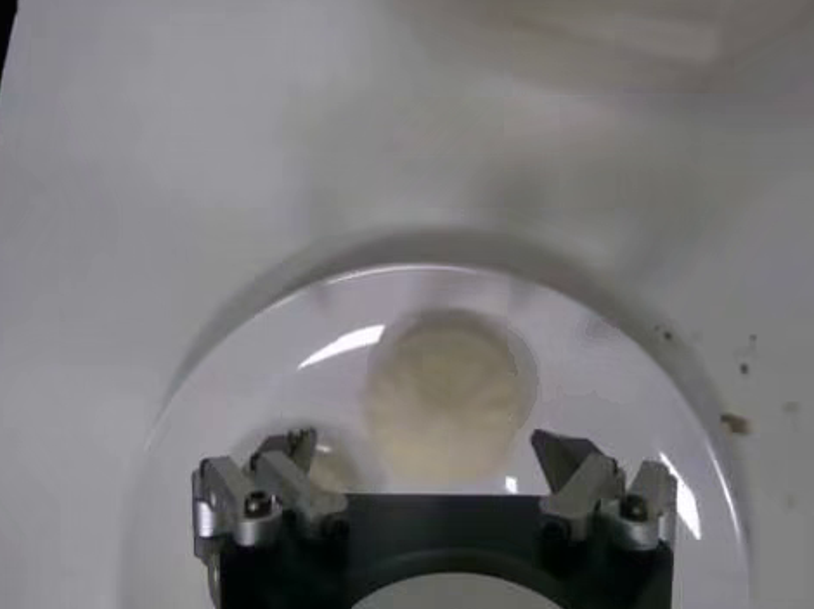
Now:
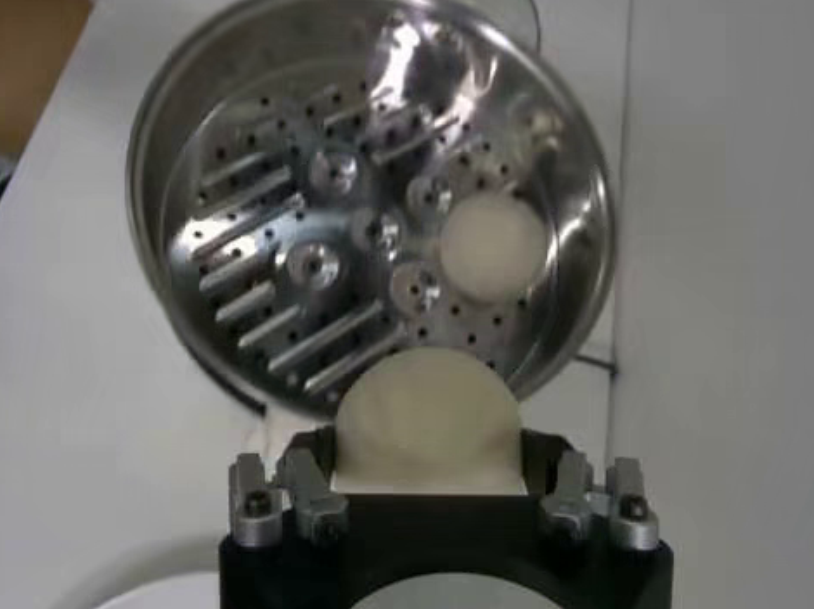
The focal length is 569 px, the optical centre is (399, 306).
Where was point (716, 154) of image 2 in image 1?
out of view
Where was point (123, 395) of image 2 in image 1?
[268, 42]
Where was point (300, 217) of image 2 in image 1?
out of view
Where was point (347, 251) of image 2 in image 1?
out of view
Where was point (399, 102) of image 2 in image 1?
out of view
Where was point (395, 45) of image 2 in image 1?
out of view
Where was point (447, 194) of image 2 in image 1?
out of view
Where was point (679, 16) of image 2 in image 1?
out of view
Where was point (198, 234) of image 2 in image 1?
out of view
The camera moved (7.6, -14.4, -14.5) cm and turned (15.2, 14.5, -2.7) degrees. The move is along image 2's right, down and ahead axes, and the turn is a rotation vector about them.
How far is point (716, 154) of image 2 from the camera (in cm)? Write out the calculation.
In image 1: out of view, so can't triangulate
Depth by eye ≈ 49.2 cm
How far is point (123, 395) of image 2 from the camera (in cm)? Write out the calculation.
In image 1: (268, 42)
Lens distortion: small
Corrected for the turn = (268, 42) rotated by (-15.2, -14.5, 2.7) degrees = (132, 185)
Disparity in y = 185 - 395 = -210 px
Pixels from centre = 185 - 306 = -121 px
Depth = (focal length * move down - pixels from centre * move ahead) / disparity = (569 * (-14.4) - (-121) * (-14.5)) / (-210) = (-8193.6 - 1754.5) / (-210) = -9948.1 / (-210) = 47.4 cm
